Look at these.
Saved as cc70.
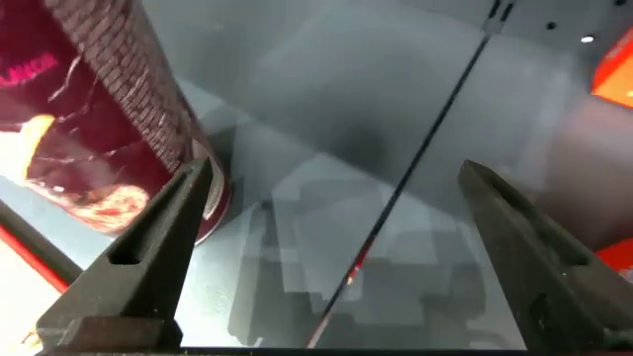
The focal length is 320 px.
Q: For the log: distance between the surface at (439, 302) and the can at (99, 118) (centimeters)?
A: 14.8 cm
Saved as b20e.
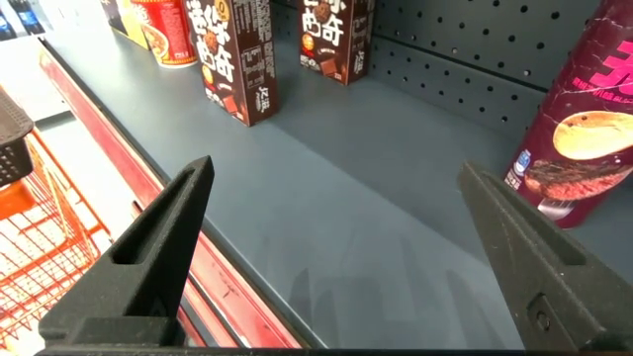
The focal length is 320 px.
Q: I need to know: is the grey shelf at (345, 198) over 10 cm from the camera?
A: yes
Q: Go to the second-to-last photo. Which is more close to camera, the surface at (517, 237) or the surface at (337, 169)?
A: the surface at (517, 237)
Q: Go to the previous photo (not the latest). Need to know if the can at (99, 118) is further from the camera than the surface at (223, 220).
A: no
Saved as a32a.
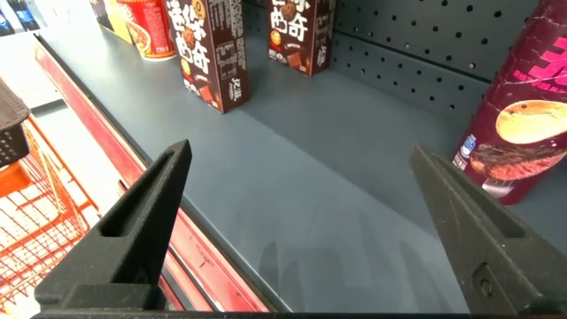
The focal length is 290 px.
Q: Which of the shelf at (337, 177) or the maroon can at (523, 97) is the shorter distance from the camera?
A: the maroon can
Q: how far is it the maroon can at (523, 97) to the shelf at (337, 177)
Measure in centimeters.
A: 14.5 cm
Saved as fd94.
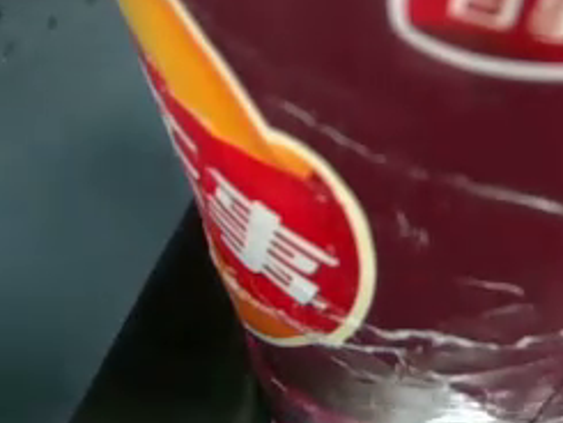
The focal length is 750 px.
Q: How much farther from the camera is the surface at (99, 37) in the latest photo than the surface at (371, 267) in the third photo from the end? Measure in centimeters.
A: 14.3 cm
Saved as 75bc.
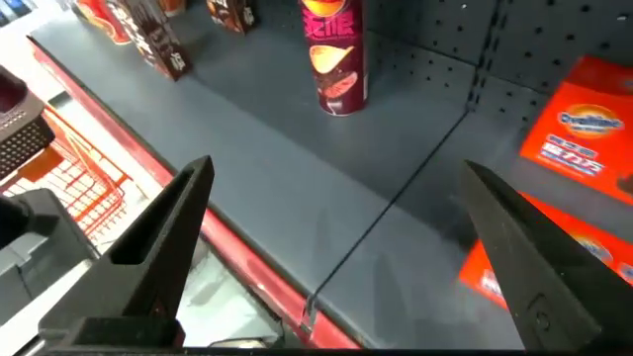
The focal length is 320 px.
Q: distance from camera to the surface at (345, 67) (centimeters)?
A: 33.8 cm
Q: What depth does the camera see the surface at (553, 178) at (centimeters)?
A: 30.8 cm
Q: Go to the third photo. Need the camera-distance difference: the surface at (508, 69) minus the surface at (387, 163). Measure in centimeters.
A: -7.6 cm
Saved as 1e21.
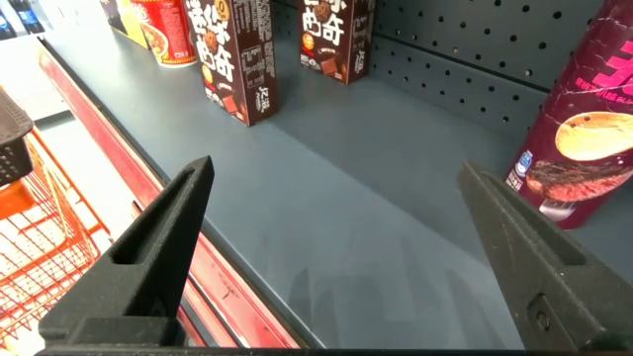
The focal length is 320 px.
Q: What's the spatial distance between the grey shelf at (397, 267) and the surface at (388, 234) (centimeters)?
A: 2.6 cm
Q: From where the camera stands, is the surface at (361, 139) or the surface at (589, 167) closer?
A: the surface at (589, 167)
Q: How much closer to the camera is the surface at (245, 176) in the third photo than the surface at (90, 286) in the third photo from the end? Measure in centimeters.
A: 4.2 cm
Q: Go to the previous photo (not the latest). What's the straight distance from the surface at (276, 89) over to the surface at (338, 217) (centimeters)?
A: 21.3 cm
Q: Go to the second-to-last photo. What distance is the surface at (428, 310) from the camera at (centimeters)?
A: 26.9 cm
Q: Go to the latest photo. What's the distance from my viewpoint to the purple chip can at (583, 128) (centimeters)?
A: 20.5 cm
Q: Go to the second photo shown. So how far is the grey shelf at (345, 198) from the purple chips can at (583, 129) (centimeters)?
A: 16.4 cm
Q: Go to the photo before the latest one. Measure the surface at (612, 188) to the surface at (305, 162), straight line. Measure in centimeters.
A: 28.5 cm
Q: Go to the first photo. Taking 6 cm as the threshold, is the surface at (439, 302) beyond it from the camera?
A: yes
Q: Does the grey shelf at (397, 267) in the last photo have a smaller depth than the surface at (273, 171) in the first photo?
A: no
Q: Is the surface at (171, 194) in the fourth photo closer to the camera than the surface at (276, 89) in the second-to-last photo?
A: yes
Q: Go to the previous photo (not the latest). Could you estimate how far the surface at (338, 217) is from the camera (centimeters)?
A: 33.0 cm
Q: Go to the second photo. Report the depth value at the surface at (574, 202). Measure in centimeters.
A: 24.2 cm
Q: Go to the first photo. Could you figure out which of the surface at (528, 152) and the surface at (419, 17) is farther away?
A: the surface at (419, 17)
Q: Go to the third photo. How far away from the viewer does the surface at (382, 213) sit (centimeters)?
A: 24.2 cm
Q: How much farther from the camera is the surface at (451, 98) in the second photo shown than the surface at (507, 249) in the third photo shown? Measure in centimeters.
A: 28.4 cm
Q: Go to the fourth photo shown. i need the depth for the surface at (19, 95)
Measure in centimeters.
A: 34.4 cm
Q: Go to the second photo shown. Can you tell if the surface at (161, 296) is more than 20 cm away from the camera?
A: no
